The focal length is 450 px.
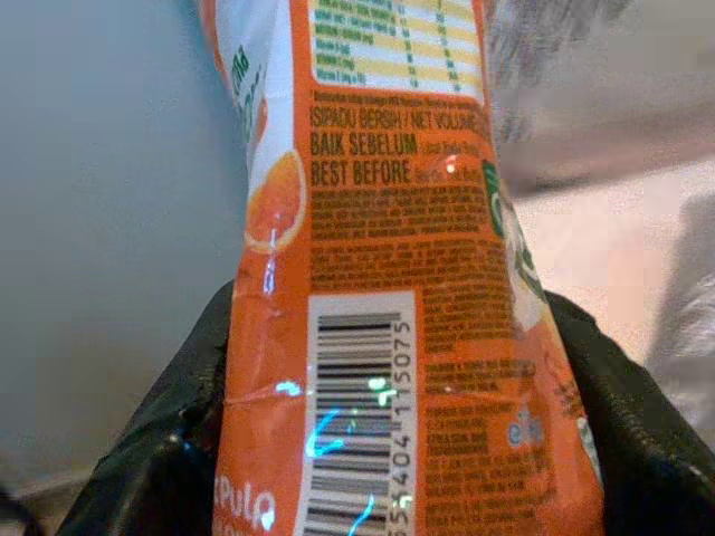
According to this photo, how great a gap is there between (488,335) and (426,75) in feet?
0.126

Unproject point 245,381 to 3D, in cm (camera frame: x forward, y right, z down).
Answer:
(6.0, -1.5, 1.5)

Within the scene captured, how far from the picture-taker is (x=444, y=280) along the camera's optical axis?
0.060m

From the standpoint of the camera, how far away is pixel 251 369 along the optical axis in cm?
6.0

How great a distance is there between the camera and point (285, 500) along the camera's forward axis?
57mm

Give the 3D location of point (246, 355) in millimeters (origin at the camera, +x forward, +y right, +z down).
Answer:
(61, -15, 12)

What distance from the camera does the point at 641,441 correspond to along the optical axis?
0.058m

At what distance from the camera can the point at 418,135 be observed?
6.3 cm

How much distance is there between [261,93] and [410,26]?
0.081ft

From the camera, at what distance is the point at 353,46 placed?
0.065 meters

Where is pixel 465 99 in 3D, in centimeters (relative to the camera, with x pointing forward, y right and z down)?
(6.7, 1.6, -2.4)

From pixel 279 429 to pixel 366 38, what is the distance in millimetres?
56

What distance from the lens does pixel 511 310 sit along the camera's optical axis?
6.2 cm

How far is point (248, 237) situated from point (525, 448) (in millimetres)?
46

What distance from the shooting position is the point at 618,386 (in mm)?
65

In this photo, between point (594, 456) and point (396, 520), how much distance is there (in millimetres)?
29

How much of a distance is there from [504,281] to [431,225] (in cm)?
1.3

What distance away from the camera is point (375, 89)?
64 mm
